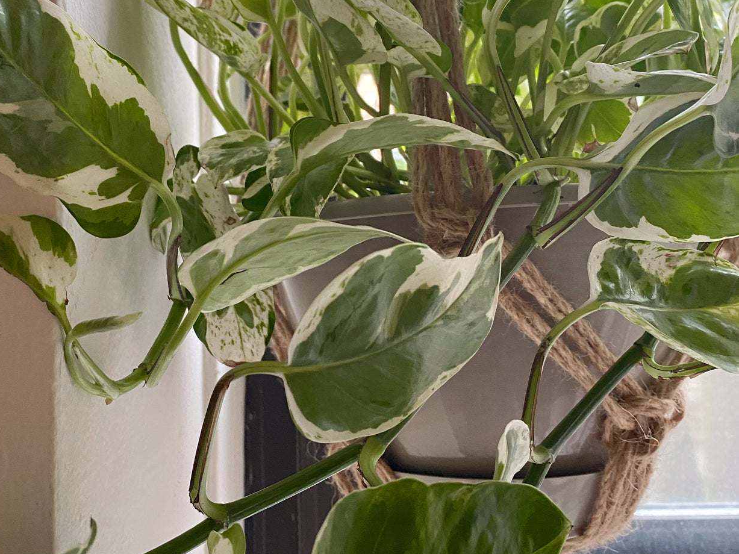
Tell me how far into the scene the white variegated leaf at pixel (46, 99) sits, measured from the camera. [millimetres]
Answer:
Roughly 317 millimetres from the viewpoint.
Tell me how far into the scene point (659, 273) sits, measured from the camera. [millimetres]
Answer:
Roughly 355 millimetres from the viewpoint.
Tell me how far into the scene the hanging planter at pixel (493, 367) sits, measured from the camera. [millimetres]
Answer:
Roughly 398 millimetres from the viewpoint.
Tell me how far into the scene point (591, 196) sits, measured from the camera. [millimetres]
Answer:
Roughly 344 millimetres from the viewpoint.
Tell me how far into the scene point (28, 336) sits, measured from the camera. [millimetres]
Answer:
Roughly 341 millimetres from the viewpoint.
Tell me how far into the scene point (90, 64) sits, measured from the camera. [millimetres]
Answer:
Roughly 323 millimetres from the viewpoint.
